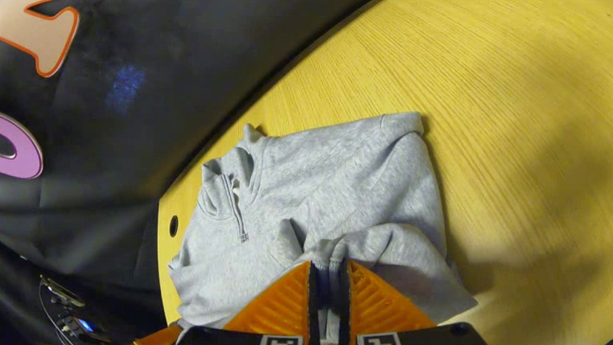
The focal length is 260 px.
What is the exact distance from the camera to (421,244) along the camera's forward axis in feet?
0.45

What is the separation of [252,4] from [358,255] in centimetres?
35.1

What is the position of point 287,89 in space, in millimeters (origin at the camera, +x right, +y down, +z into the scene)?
(-31, -147, 386)

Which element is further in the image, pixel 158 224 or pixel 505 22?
pixel 158 224

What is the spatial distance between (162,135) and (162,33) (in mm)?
221

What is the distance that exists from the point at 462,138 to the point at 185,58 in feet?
1.21

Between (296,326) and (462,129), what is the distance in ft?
0.67

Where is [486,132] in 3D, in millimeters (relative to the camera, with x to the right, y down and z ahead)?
(147, -36, 173)

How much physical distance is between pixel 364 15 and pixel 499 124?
0.29 meters

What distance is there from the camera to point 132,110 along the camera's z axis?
353 millimetres

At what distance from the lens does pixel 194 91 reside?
37.2cm

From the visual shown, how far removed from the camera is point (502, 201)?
15.0 cm

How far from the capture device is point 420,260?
134mm

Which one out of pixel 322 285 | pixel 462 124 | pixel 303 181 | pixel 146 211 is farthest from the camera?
pixel 146 211

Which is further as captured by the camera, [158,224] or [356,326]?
[158,224]

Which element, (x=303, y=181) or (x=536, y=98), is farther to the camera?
(x=303, y=181)

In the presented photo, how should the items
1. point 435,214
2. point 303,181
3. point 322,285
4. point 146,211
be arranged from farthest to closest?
1. point 146,211
2. point 303,181
3. point 435,214
4. point 322,285

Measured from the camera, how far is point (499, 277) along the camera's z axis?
0.13 metres

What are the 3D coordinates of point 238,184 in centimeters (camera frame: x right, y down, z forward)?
(-9.7, 2.0, 36.1)

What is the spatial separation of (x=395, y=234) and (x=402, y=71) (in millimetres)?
205

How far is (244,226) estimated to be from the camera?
31.8 cm

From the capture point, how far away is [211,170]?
1.381 feet

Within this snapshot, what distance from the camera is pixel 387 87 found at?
10.17 inches
